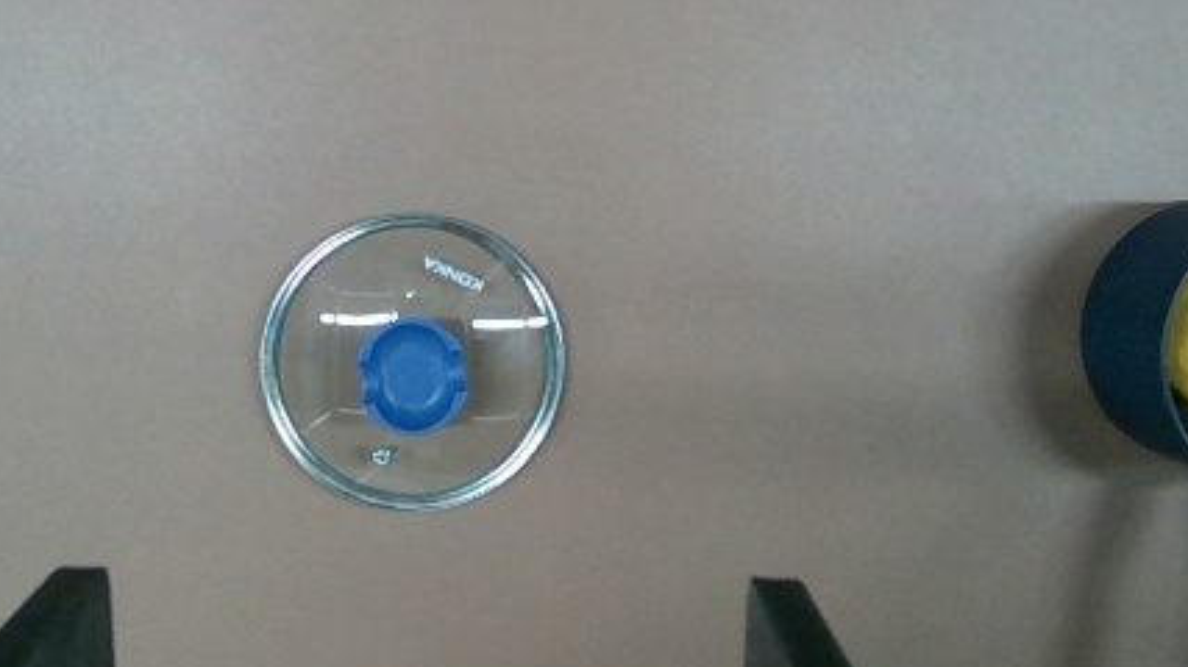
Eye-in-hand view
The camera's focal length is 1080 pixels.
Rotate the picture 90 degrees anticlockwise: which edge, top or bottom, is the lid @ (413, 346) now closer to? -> bottom
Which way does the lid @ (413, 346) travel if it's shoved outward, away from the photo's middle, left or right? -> left
